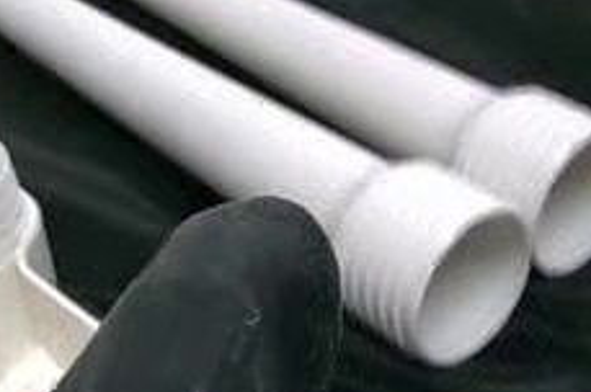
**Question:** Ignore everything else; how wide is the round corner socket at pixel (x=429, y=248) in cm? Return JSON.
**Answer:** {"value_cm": 5.0}

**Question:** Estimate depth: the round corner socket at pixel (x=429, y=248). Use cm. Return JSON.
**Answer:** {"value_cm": 24.7}

